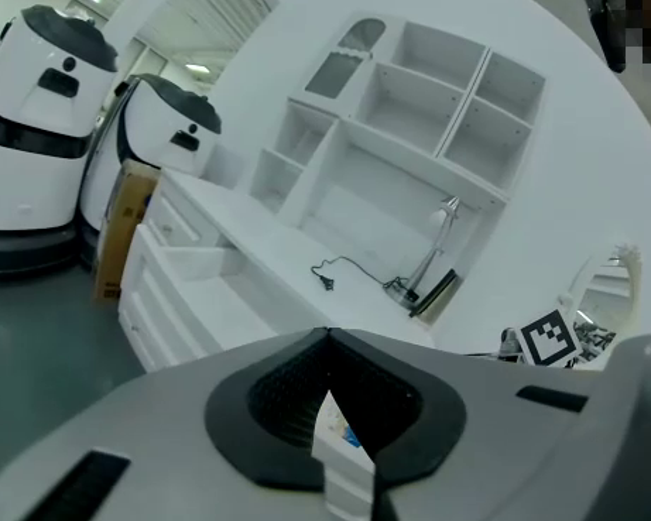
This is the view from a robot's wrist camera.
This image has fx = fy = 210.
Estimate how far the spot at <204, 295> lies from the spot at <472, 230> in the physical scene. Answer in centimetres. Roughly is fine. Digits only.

95

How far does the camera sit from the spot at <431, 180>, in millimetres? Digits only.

781

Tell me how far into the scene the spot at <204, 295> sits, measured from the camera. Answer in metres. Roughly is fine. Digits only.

0.43

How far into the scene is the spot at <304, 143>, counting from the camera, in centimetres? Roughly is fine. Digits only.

100

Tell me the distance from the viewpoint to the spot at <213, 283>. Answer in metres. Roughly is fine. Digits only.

0.49

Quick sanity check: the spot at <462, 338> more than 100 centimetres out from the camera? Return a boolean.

False

